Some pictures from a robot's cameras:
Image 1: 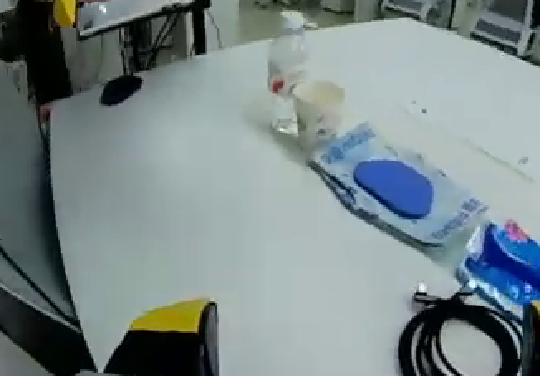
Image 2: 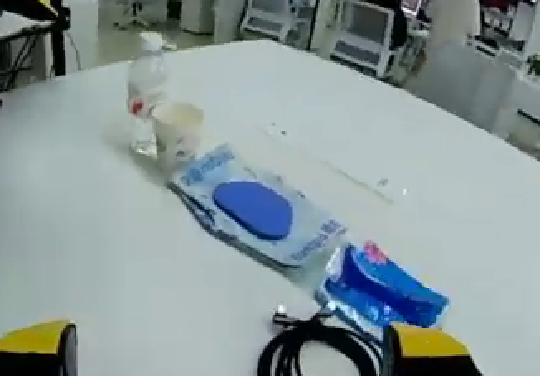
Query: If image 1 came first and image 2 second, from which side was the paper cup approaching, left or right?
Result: right
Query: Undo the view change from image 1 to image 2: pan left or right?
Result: left
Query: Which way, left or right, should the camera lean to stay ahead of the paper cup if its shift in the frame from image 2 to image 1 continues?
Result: right
